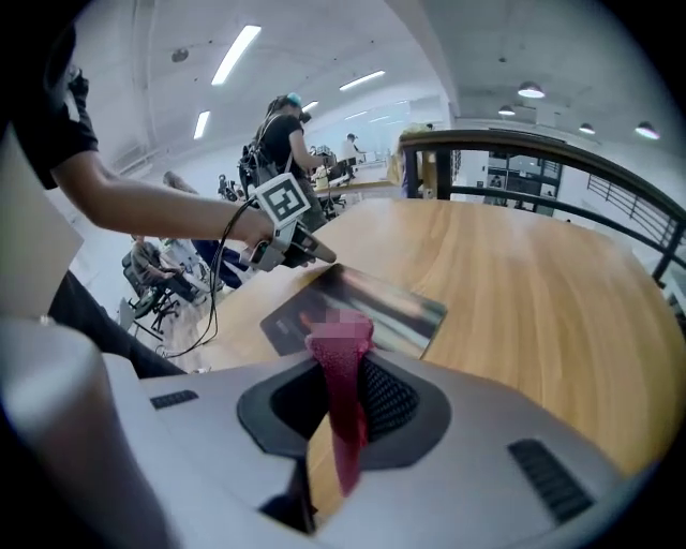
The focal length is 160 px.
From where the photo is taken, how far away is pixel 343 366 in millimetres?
84

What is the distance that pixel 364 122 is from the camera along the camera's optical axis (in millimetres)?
3852

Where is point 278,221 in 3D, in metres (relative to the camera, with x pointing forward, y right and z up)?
(0.234, -0.111, 0.076)

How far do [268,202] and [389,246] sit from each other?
0.267 metres

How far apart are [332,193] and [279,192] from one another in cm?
121.3

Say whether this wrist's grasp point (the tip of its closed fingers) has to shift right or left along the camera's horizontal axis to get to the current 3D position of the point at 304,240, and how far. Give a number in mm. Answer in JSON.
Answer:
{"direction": "left", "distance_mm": 75}

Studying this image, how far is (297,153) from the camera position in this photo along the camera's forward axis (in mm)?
839

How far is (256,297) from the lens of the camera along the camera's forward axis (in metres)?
0.323

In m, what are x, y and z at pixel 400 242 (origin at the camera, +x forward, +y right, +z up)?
(0.369, 0.121, 0.064)

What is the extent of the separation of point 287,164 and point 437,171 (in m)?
0.851

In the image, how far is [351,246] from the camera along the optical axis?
1.338 feet

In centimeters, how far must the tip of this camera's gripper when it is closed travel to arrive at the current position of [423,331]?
13.5

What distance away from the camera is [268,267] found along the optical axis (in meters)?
0.277

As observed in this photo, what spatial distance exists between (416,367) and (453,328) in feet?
0.500

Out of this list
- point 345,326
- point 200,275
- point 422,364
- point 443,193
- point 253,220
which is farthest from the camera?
point 200,275

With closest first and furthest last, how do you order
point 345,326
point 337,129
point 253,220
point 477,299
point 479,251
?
point 345,326, point 477,299, point 253,220, point 479,251, point 337,129

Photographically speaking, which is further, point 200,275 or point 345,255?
point 200,275

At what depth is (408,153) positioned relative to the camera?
0.606 meters

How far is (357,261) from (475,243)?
27.0 cm

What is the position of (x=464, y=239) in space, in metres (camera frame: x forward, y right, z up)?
(0.325, 0.268, 0.070)

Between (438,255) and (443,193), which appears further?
(443,193)

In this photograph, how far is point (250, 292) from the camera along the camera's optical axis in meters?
0.344

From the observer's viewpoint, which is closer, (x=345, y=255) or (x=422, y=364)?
(x=422, y=364)

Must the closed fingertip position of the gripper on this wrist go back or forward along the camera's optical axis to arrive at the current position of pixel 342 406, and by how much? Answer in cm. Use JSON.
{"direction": "back", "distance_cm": 2.2}

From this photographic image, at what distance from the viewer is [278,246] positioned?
25.6 centimetres

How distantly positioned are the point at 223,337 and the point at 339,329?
294 millimetres

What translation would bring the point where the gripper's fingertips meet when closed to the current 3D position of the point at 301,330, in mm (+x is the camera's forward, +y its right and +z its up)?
(126, -66, -41)
